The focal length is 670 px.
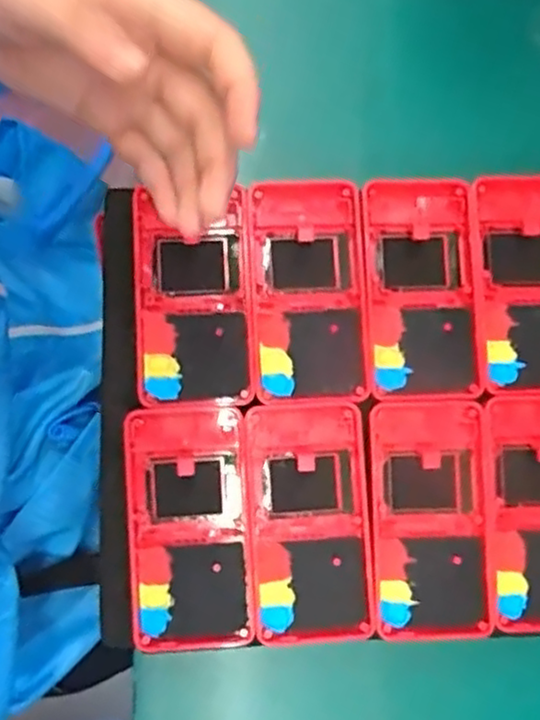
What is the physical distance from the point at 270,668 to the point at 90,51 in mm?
306

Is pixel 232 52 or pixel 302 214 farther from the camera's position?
pixel 302 214

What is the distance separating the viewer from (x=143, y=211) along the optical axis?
0.364m

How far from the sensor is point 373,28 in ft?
1.736

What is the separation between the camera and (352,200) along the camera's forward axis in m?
0.378

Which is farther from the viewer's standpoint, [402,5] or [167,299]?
[402,5]

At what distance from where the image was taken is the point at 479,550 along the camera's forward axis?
35.3cm

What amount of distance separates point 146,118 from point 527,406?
242mm

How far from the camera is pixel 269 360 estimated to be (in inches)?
14.18

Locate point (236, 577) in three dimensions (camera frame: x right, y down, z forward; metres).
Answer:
(-0.017, 0.113, 0.341)

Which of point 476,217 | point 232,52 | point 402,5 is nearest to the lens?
point 232,52

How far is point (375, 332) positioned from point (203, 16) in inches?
7.10

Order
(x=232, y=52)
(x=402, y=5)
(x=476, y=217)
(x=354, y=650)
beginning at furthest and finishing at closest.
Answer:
(x=402, y=5), (x=476, y=217), (x=354, y=650), (x=232, y=52)

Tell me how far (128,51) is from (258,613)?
0.260 m

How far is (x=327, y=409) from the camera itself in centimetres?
35.3

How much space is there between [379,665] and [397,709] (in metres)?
0.027

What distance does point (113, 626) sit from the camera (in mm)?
340

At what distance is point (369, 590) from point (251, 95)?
243mm

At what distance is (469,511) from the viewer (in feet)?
1.172

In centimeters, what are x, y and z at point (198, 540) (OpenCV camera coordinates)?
(-3.7, 9.4, 34.4)

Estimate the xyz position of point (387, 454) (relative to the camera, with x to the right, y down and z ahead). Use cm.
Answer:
(6.3, 5.1, 36.2)

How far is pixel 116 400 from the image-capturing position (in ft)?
1.173

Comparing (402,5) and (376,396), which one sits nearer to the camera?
(376,396)
